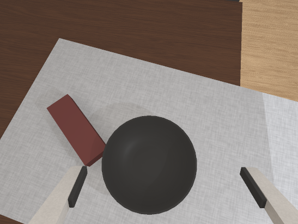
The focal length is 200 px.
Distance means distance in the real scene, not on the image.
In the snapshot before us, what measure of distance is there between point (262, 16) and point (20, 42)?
5.668 feet

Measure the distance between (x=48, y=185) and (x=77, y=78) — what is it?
8.82 inches

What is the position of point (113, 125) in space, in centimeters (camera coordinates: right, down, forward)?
(-7.3, 2.6, 41.6)

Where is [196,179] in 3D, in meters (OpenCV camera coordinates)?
(0.088, 0.124, 0.380)

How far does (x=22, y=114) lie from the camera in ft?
1.400

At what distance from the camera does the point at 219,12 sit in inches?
20.11

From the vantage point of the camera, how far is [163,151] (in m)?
0.393

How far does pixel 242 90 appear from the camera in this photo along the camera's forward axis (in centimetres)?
43.6

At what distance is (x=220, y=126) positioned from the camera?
1.350 feet

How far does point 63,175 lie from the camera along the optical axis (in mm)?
387

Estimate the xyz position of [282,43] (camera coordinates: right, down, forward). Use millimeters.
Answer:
(994, -507, 1491)

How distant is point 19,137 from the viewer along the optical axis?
1.349 ft

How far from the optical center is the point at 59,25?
19.88 inches

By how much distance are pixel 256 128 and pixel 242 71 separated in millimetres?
1151

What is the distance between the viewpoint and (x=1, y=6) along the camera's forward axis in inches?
20.81

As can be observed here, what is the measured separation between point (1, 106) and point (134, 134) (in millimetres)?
295
